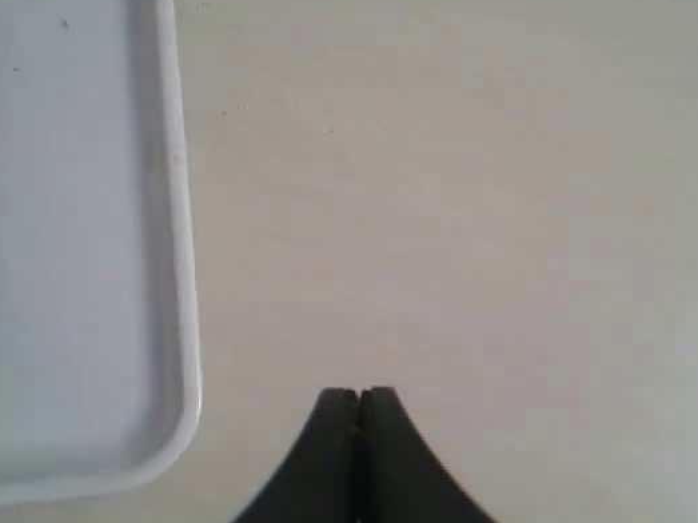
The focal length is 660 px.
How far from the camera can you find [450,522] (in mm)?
75

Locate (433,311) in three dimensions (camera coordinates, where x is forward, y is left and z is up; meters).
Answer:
(0.258, -0.033, -0.020)

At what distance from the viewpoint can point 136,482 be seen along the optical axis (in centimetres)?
24.3

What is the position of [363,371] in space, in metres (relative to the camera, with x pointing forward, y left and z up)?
(0.254, -0.006, -0.042)

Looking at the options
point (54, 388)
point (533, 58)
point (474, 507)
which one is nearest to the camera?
point (474, 507)

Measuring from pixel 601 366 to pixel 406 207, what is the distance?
3.91 inches

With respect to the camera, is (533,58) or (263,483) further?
(533,58)

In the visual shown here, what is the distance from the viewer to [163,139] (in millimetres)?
253

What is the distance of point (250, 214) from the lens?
10.03 inches

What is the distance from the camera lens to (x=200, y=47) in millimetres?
257

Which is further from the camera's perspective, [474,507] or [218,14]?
[218,14]

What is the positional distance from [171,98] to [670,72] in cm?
20.3

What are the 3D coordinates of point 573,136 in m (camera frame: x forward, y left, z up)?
(0.268, -0.091, 0.051)

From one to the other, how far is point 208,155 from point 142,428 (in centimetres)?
10.5

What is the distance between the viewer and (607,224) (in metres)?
0.266

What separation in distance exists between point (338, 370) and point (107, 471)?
0.299 ft

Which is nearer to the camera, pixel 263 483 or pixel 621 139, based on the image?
pixel 263 483

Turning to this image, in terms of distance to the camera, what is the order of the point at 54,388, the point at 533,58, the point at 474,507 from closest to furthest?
the point at 474,507
the point at 54,388
the point at 533,58

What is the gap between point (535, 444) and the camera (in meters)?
0.257

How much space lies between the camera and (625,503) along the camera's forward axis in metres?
0.257

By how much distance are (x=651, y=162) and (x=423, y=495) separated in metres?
0.232

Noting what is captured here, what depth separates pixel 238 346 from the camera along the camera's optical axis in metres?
0.250

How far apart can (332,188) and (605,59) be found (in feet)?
0.411
